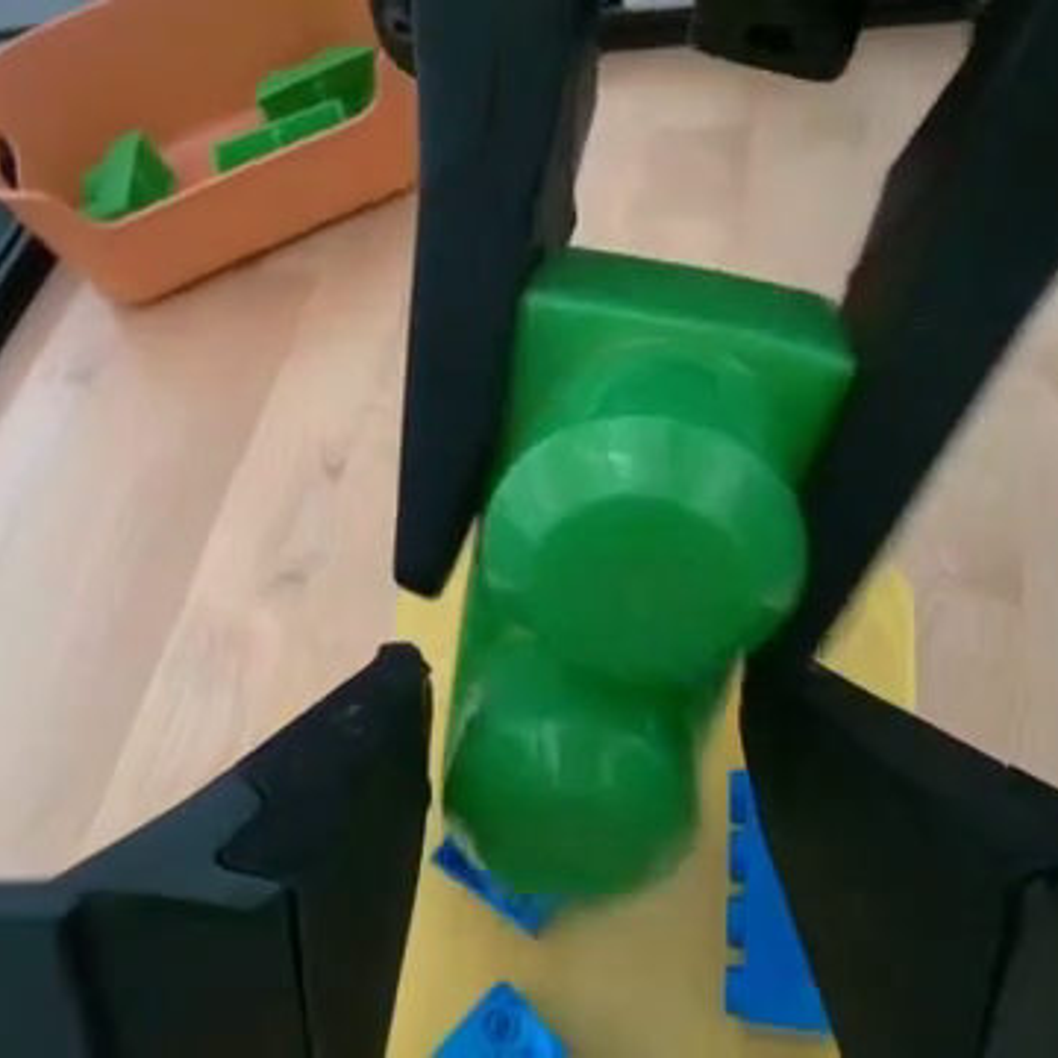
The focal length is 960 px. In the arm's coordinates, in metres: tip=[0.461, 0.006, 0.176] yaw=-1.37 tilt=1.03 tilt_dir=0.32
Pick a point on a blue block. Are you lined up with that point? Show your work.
Blue block: pixel (774, 1000)
Spot straight below the gripper: (586, 702)
Gap right in the image: about 0.024 m
Gap up in the image: about -0.004 m
Image right, in the arm's axes = (cos(yaw), sin(yaw)) = (cos(-1.37), sin(-1.37)) = (0.199, -0.980)
Image up, in the arm's axes = (-sin(yaw), cos(yaw)) = (0.980, 0.199)
Move = gap right * image right + gap up * image up = 0.024 * (0.199, -0.980) + (-0.004) * (0.980, 0.199) = (0.001, -0.024) m
Goal = tip + move = (0.461, 0.006) + (0.001, -0.024) = (0.462, -0.018) m
Distance to move = sqrt(0.001^2 + (-0.024)^2) = 0.024 m
Lined up (within 0.02 m)? 0.024 >= 0.02, so no
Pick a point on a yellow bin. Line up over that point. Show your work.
Yellow bin: pixel (618, 980)
Spot straight below the gripper: (586, 702)
Gap right in the image: about -0.013 m, ignoring height (the point only appears right of the landing spot because of the viewpoint)
Gap up in the image: about 0.010 m, ignoring height (the point only appears below the landing spot because of the viewpoint)
Image right, in the arm's axes = (cos(yaw), sin(yaw)) = (cos(-1.37), sin(-1.37)) = (0.199, -0.980)
Image up, in the arm's axes = (-sin(yaw), cos(yaw)) = (0.980, 0.199)
Move = gap right * image right + gap up * image up = -0.013 * (0.199, -0.980) + 0.010 * (0.980, 0.199) = (0.007, 0.015) m
Goal = tip + move = (0.461, 0.006) + (0.007, 0.015) = (0.468, 0.021) m
Distance to move = sqrt(0.007^2 + 0.015^2) = 0.017 m
Lined up before moving (within 0.02 m)? 0.017 < 0.02, so yes
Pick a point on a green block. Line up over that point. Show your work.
Green block: pixel (127, 180)
Spot straight below the gripper: (586, 702)
Gap right in the image: about -0.214 m
Gap up in the image: about 0.360 m
Image right, in the arm's axes = (cos(yaw), sin(yaw)) = (cos(-1.37), sin(-1.37)) = (0.199, -0.980)
Image up, in the arm's axes = (-sin(yaw), cos(yaw)) = (0.980, 0.199)
Move = gap right * image right + gap up * image up = -0.214 * (0.199, -0.980) + 0.360 * (0.980, 0.199) = (0.310, 0.281) m
Goal = tip + move = (0.461, 0.006) + (0.310, 0.281) = (0.771, 0.287) m
Distance to move = sqrt(0.310^2 + 0.281^2) = 0.418 m
Lined up before moving (within 0.02 m)? 0.418 >= 0.02, so no
